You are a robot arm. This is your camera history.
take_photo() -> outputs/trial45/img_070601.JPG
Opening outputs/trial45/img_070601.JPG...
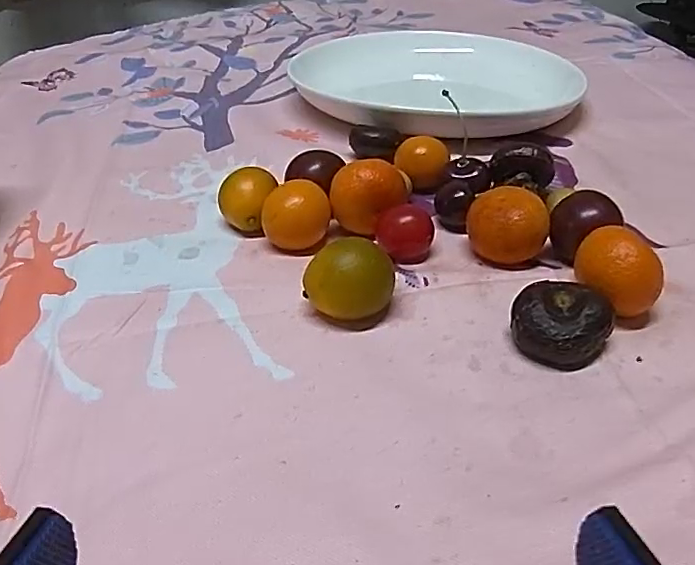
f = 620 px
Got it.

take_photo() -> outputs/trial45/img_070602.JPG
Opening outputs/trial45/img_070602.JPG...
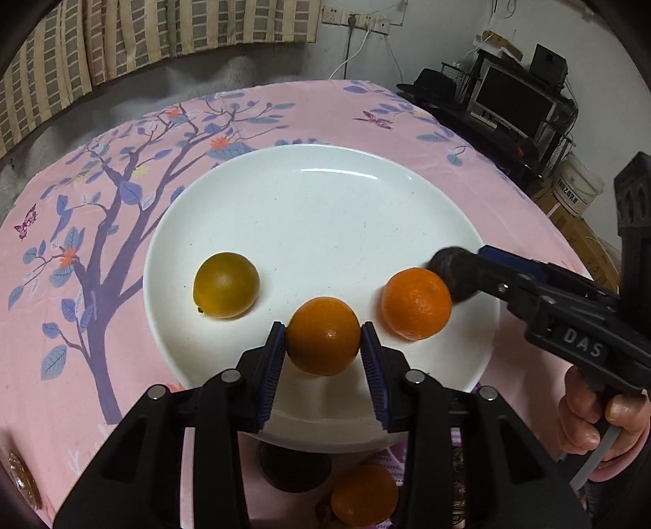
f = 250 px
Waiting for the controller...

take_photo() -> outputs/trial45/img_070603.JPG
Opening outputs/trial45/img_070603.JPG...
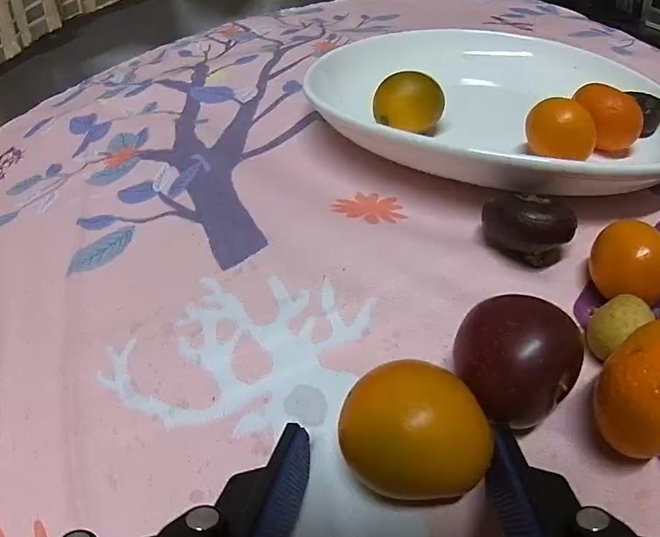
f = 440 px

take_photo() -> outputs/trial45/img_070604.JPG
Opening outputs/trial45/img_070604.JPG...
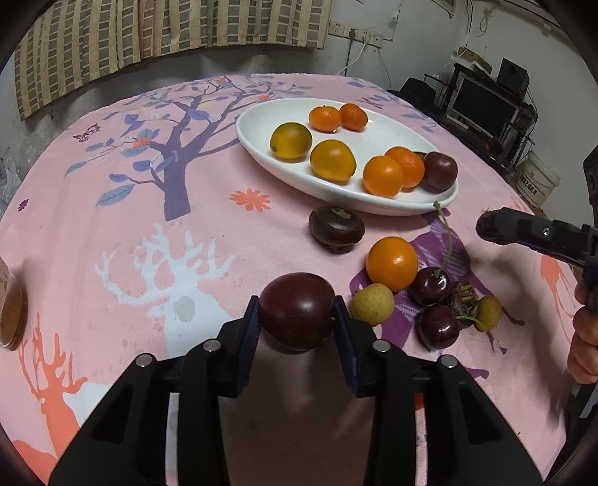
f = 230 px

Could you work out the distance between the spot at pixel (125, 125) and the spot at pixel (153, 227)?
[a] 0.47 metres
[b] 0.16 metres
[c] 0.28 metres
c
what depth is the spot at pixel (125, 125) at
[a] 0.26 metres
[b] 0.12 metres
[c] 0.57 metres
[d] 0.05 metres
a
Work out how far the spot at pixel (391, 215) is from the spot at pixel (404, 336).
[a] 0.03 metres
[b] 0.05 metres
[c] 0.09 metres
c
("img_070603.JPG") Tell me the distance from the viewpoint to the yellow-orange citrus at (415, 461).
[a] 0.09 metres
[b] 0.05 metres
a
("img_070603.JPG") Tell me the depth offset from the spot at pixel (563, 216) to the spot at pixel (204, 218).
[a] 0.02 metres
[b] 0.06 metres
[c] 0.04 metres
b
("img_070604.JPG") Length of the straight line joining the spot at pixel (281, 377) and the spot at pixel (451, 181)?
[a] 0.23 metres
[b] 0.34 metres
a
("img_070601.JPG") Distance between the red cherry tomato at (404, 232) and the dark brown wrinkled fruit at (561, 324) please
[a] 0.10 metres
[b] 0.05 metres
a
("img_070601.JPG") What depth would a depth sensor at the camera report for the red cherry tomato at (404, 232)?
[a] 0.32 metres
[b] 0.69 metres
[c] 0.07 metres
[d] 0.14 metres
a
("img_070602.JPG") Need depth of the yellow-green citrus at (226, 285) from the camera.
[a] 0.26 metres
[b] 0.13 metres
b
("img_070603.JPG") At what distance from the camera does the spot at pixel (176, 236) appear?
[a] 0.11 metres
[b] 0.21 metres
b
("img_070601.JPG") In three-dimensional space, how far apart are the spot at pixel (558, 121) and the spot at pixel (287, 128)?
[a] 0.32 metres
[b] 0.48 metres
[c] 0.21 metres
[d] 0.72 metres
c
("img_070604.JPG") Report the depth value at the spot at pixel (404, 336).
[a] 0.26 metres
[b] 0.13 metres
b
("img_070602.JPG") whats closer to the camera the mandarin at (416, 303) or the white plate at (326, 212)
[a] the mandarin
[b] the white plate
a
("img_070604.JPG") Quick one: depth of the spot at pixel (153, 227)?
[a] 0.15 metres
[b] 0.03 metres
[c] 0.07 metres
a
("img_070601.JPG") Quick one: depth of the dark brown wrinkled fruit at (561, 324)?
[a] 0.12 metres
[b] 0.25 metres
b
